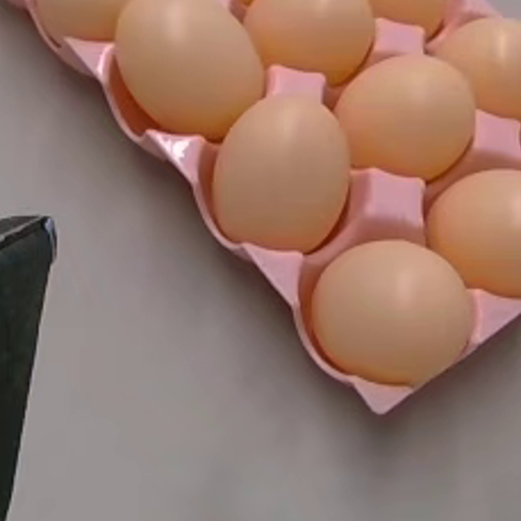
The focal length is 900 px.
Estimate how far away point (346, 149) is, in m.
0.258
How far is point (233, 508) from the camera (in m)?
0.225
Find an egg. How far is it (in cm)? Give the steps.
Position in the image: (189, 64)
Edges: (129, 2), (240, 113)
Span in pixels = √((240 − 129)² + (113 − 2)²) = 157 px
True span ≈ 4.8 cm
Depth = focal length × true span ÷ span in pixels = 900 × 4.8 ÷ 157 = 27.5 cm
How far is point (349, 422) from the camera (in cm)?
24.7
